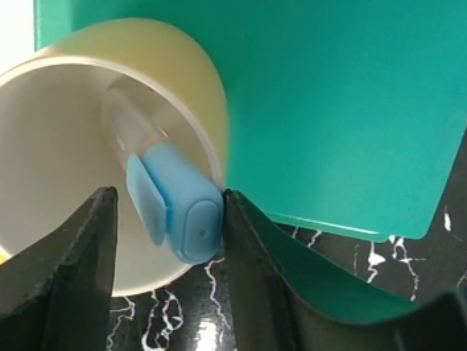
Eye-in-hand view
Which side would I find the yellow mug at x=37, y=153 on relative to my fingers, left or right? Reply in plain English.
In this image, the yellow mug at x=37, y=153 sits on the gripper's left.
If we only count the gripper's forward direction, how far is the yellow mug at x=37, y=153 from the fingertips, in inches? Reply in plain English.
The approach depth from the fingertips to the yellow mug at x=37, y=153 is about 1.4 in.
